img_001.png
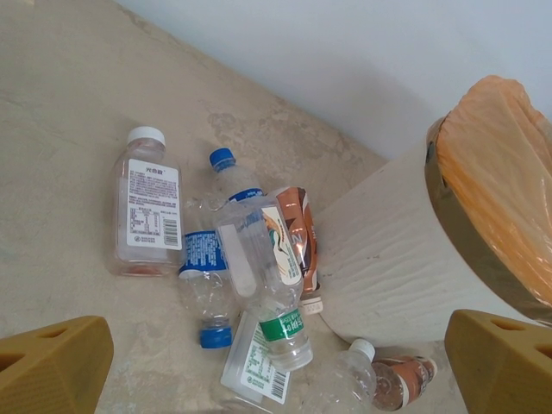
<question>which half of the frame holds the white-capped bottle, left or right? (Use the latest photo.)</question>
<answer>left</answer>
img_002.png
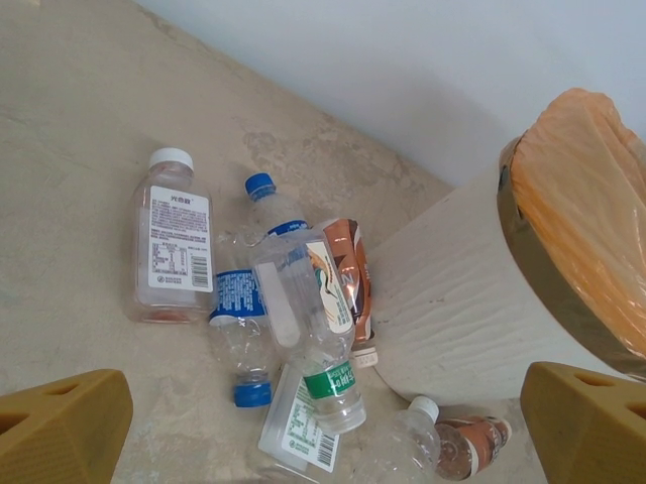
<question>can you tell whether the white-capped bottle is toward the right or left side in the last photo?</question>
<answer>left</answer>
